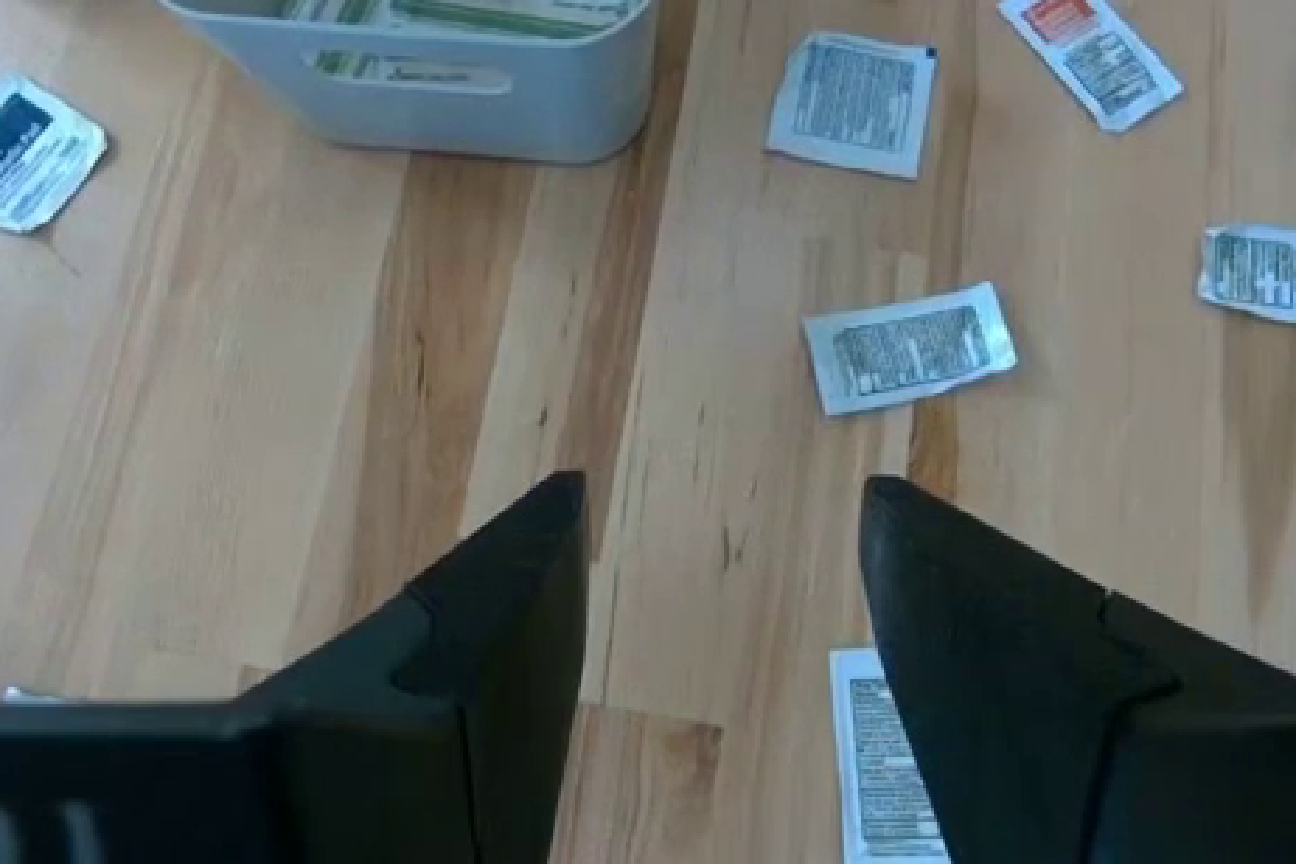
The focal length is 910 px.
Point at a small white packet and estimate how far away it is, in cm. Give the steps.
Location: (851, 108)
Opposite edges: (782, 89), (928, 115)
Size in pixels = √((928 - 782)² + (115 - 89)²) = 148 px
Real size ≈ 5.0 cm
Distance = focal length × real size / size in pixels = 910 × 5.0 / 148 = 30.7 cm
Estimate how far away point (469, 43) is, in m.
0.232
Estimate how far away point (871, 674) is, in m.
0.263
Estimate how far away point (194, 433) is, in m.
0.287
